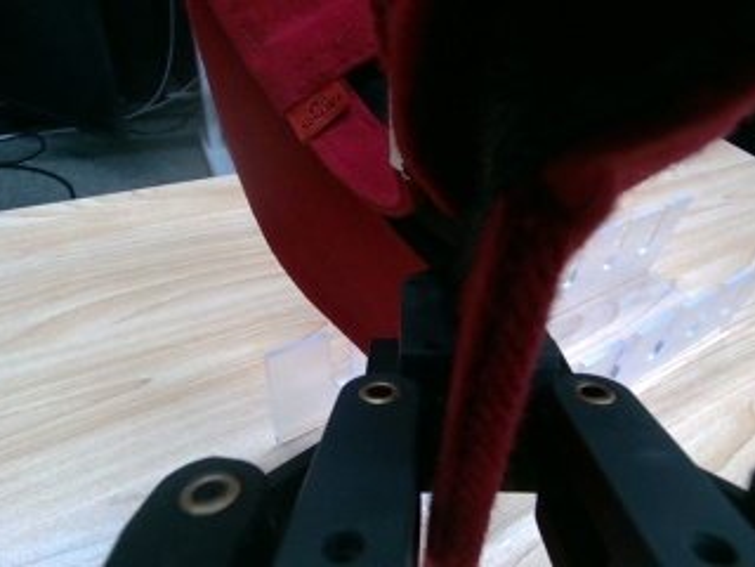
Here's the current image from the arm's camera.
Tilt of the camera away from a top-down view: 47°
